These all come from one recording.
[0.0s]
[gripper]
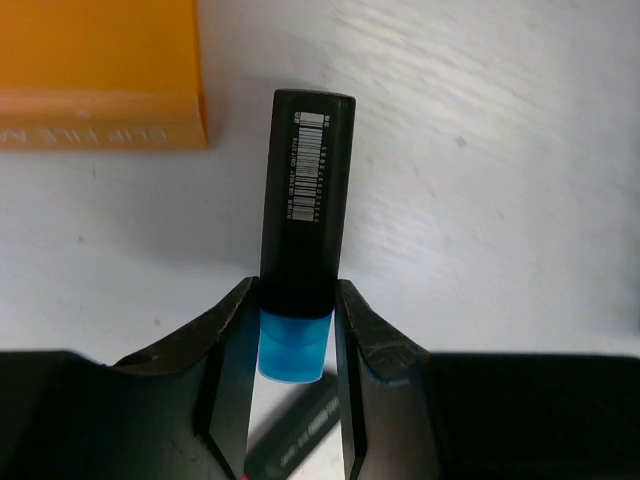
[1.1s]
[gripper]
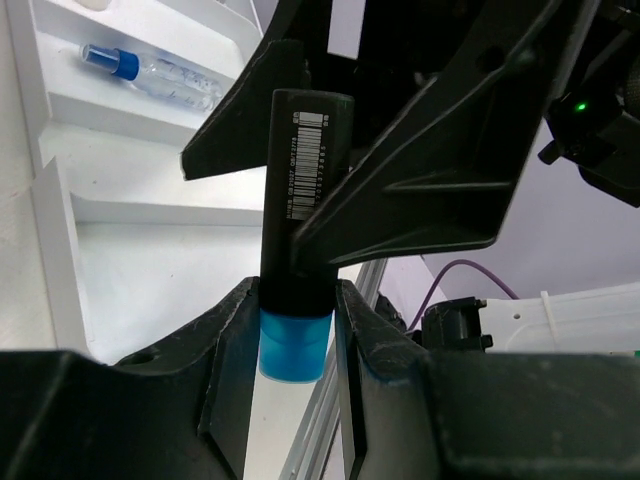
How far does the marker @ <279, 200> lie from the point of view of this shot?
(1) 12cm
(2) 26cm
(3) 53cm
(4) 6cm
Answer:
(1) 12cm
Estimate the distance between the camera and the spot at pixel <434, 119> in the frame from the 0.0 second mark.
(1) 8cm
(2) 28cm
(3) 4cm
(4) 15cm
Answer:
(4) 15cm
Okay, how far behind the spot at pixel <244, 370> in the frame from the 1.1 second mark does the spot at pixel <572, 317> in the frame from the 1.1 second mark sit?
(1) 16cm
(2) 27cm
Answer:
(2) 27cm
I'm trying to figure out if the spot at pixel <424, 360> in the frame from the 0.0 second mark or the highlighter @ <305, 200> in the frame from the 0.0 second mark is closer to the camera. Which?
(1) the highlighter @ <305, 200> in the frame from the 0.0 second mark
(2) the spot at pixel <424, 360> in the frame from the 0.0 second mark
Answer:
(2) the spot at pixel <424, 360> in the frame from the 0.0 second mark
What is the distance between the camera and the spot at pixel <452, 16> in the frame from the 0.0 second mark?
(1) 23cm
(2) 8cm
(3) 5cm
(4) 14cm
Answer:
(4) 14cm
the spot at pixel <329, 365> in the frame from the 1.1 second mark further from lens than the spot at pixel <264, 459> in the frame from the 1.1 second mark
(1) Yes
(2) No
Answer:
(1) Yes
